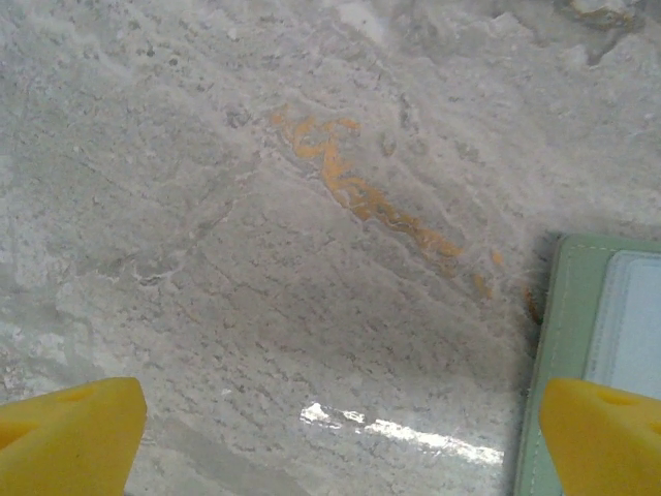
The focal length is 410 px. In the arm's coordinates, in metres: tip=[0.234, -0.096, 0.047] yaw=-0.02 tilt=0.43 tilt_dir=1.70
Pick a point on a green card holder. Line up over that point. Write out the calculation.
Green card holder: at (584, 255)
Spot straight below the gripper: (348, 357)
Gap right in the picture ≈ 0.066 m
Gap up in the picture ≈ 0.032 m
Picture right, in the arm's axes = (cos(yaw), sin(yaw)) = (cos(-0.02), sin(-0.02)) = (1.000, -0.020)
Picture up, in the arm's axes = (-sin(yaw), cos(yaw)) = (0.020, 1.000)
Move = gap right · picture right + gap up · picture up = 0.066 · (1.000, -0.020) + 0.032 · (0.020, 1.000) = (0.067, 0.031) m
New position = tip + move = (0.234, -0.096) + (0.067, 0.031) = (0.301, -0.065) m
Length of the move = √(0.067² + 0.031²) = 0.074 m
Lined up to begin with (within 0.02 m)? 0.074 ≥ 0.02, so no
